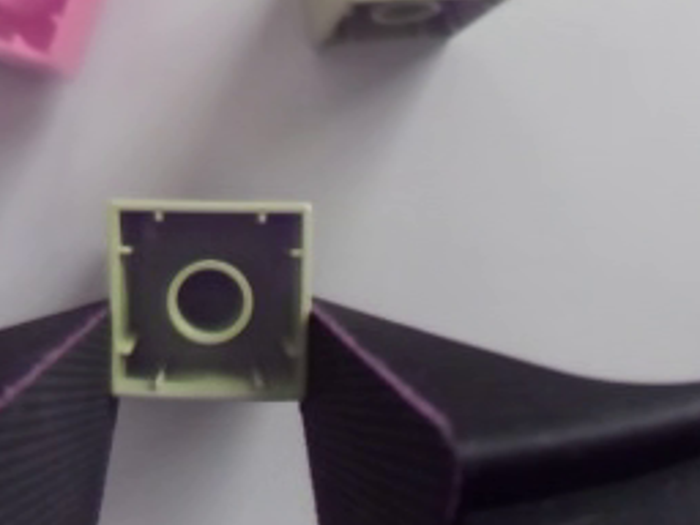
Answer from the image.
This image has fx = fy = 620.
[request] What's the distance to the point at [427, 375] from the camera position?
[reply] It's about 6.8 centimetres away.
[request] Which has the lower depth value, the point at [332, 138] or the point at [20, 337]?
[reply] Should be the point at [20, 337].
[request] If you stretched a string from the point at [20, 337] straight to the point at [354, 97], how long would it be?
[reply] It's about 7.9 centimetres.
